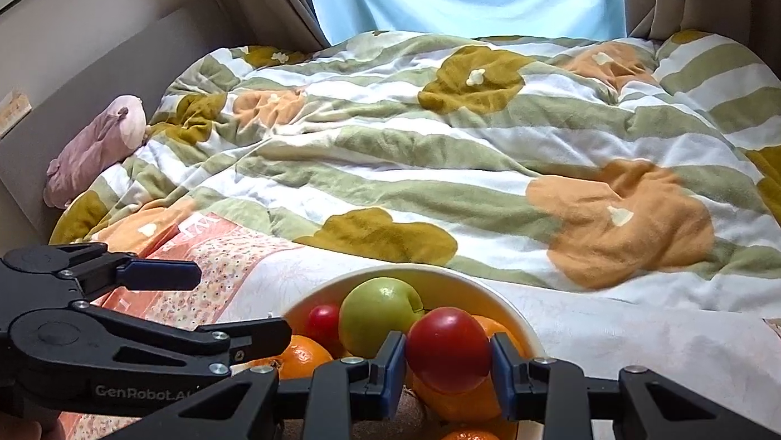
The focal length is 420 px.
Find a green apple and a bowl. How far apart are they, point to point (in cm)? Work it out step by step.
Green apple: at (378, 306), depth ~ 24.1 cm
Bowl: at (440, 286), depth ~ 27.4 cm
Offset in the image plane ~ 3.7 cm
Depth offset = 27.4 - 24.1 = 3.3 cm
Total distance = sqrt(offset in the image plane**2 + depth offset**2) = sqrt(3.7**2 + 3.3**2) = 5.0 cm
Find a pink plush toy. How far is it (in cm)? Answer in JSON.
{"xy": [115, 133], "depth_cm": 86.1}
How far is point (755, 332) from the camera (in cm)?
23.3
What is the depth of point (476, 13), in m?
1.290
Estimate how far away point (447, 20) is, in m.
1.339
